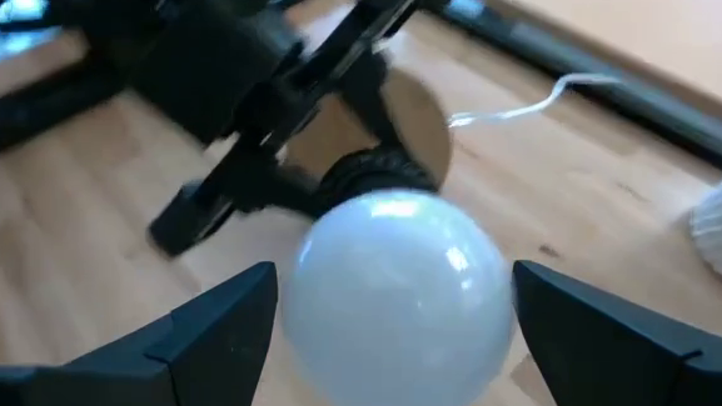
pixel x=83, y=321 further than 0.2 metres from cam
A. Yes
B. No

A. Yes

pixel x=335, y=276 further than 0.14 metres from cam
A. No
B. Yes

A. No

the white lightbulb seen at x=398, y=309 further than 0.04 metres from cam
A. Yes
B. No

A. Yes

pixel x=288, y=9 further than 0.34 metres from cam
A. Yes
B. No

A. Yes

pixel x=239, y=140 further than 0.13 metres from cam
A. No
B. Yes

B. Yes

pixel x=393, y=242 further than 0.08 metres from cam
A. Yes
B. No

A. Yes

